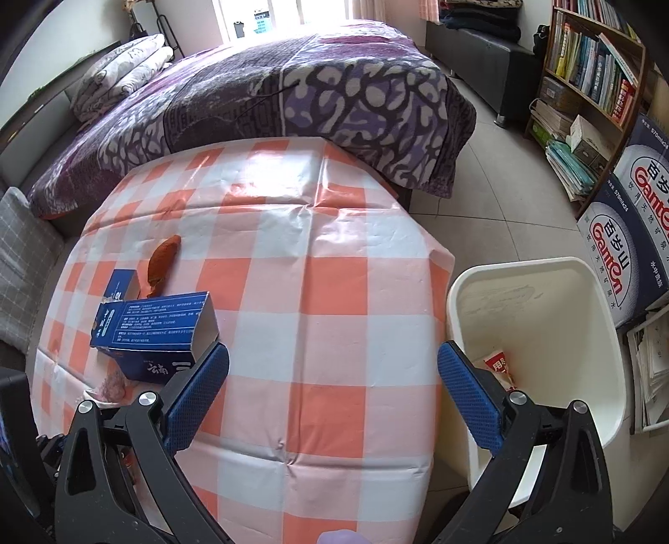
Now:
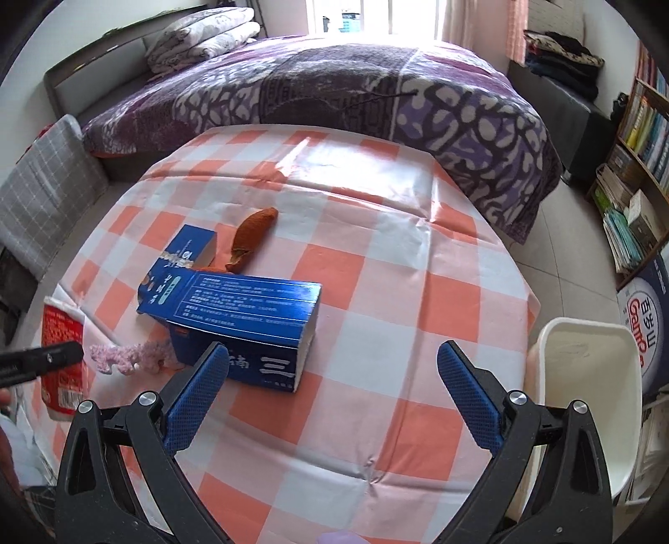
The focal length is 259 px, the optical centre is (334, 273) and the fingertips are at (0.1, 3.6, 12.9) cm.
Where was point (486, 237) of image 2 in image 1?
[377, 204]
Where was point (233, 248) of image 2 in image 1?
[148, 280]
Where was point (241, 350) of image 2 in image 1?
[158, 360]
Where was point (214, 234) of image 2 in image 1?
[134, 272]
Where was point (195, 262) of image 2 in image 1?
[124, 299]
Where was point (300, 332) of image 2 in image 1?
[191, 336]
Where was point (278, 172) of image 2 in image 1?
[179, 200]
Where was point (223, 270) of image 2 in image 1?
[143, 298]
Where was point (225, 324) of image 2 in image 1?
[144, 341]
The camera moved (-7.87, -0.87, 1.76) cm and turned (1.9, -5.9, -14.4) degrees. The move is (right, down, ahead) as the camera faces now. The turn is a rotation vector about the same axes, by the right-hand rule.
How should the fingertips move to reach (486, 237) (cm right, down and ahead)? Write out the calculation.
Match in image 1: (377, 204)
Lens distortion: too large to triangulate
Estimated depth ≈ 25.1 cm
Right of the camera ≈ 16.9 cm
Down from the camera ≈ -4.0 cm
Offset = (right, down, depth) - fingertips = (16.9, -4.0, 25.1) - (0.1, 3.6, 12.9) = (16.8, -7.6, 12.2) cm
Between the fingers? no
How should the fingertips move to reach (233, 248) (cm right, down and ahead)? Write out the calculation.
Match in image 1: (148, 280)
Lens distortion: too large to triangulate
Estimated depth ≈ 22.8 cm
Right of the camera ≈ -9.5 cm
Down from the camera ≈ -2.3 cm
Offset = (right, down, depth) - fingertips = (-9.5, -2.3, 22.8) - (0.1, 3.6, 12.9) = (-9.6, -5.9, 9.9) cm
Between the fingers? no
